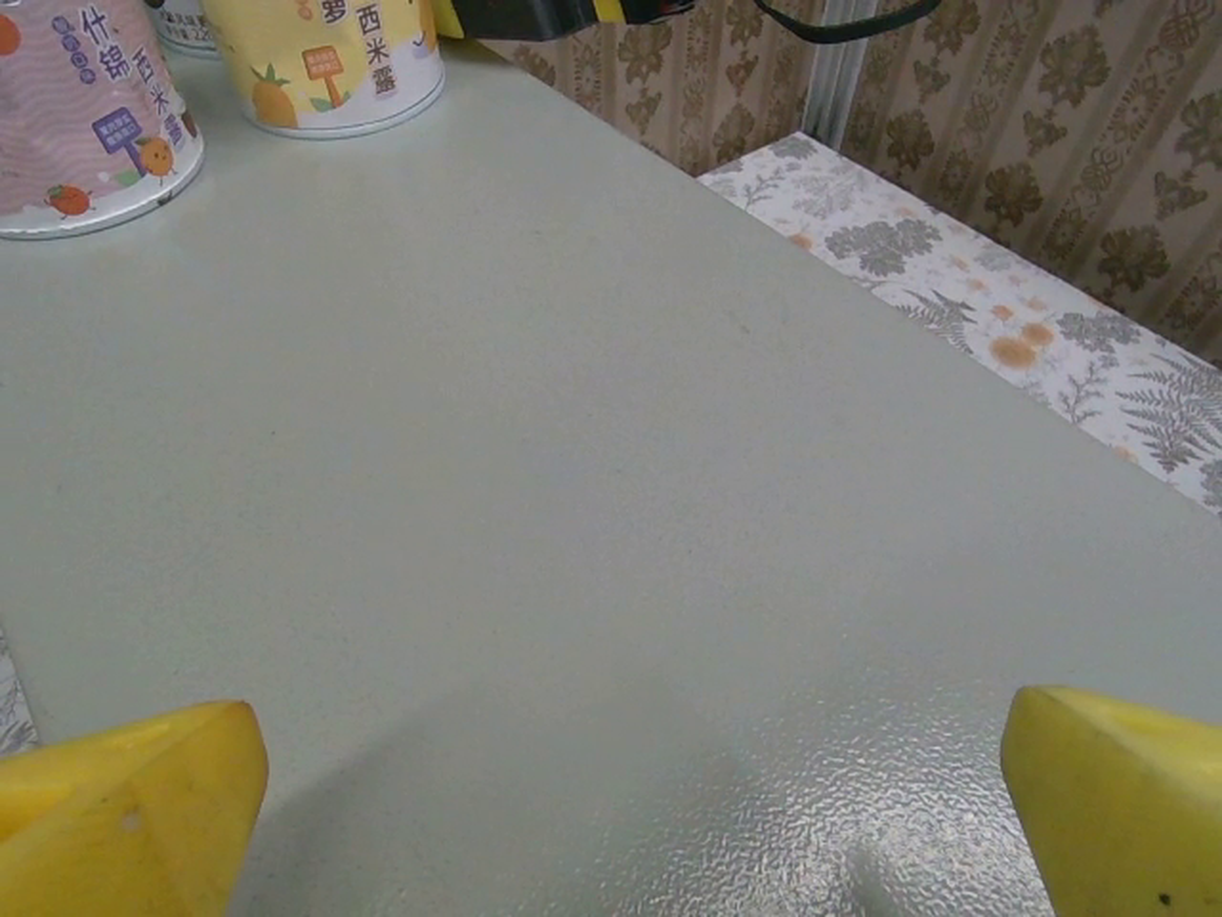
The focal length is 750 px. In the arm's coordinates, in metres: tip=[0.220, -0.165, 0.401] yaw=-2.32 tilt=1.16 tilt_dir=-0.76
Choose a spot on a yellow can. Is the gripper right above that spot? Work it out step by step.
Yellow can: pixel (335, 65)
Going straight down, the gripper lands at: (628, 814)
Error right in the picture ≈ -0.090 m
Error up in the picture ≈ 0.211 m
Picture right, in the arm's axes = (cos(yaw), sin(yaw)) = (cos(-2.32), sin(-2.32)) = (-0.681, -0.732)
Picture up, in the arm's axes = (-sin(yaw), cos(yaw)) = (0.732, -0.681)
Move = error right × picture right + error up × picture up = -0.090 × (-0.681, -0.732) + 0.211 × (0.732, -0.681) = (0.216, -0.078) m
Target = tip + move = (0.220, -0.165) + (0.216, -0.078) = (0.436, -0.243) m
Length of the move = √(0.216² + (-0.078)²) = 0.230 m
Lined up (within 0.02 m)? 0.230 ≥ 0.02, so no
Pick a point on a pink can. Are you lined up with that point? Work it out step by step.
Pink can: pixel (77, 115)
Going straight down, the gripper lands at: (628, 814)
Error right in the picture ≈ -0.147 m
Error up in the picture ≈ 0.165 m
Picture right, in the arm's axes = (cos(yaw), sin(yaw)) = (cos(-2.32), sin(-2.32)) = (-0.681, -0.732)
Picture up, in the arm's axes = (-sin(yaw), cos(yaw)) = (0.732, -0.681)
Move = error right × picture right + error up × picture up = -0.147 × (-0.681, -0.732) + 0.165 × (0.732, -0.681) = (0.221, -0.005) m
Target = tip + move = (0.220, -0.165) + (0.221, -0.005) = (0.441, -0.170) m
Length of the move = √(0.221² + (-0.005)²) = 0.221 m
Lined up (within 0.02 m)? 0.221 ≥ 0.02, so no
